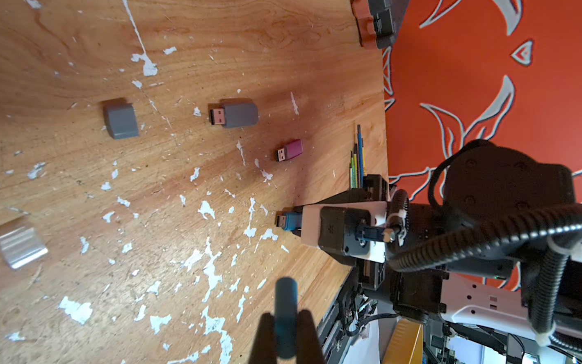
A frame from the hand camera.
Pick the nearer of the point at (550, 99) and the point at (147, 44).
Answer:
the point at (147, 44)
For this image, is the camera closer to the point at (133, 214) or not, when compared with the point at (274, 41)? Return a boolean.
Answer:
true
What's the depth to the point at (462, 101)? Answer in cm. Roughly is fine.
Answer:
~61 centimeters
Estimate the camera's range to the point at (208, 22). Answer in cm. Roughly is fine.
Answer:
~21 centimeters
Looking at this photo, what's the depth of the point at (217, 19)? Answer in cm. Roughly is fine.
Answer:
~21 centimeters
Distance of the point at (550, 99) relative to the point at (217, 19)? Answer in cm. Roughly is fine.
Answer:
~64 centimeters
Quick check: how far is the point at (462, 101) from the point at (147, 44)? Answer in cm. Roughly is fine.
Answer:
~65 centimeters
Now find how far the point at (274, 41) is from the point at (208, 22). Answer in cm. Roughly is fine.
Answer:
~8 centimeters
